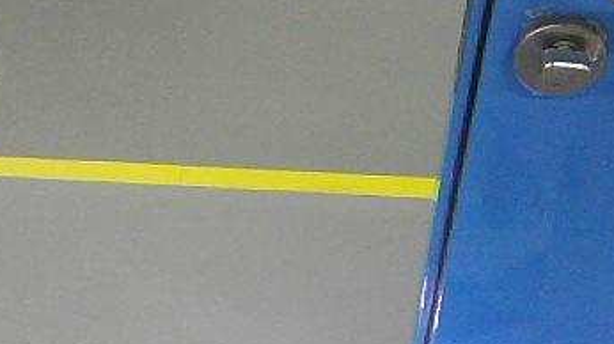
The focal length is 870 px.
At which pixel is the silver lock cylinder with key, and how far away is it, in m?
(574, 50), 0.505 m
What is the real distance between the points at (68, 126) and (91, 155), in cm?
11.5
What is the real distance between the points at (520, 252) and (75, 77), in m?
1.51
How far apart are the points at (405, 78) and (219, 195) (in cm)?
53.8
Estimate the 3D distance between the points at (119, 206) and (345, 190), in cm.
44.3
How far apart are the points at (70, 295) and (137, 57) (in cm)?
64.5
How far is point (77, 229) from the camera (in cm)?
166.3
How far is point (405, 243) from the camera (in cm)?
164.0
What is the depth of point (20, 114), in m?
1.94
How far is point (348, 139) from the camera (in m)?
1.82
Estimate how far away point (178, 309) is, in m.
1.55
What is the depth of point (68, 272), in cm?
159.9
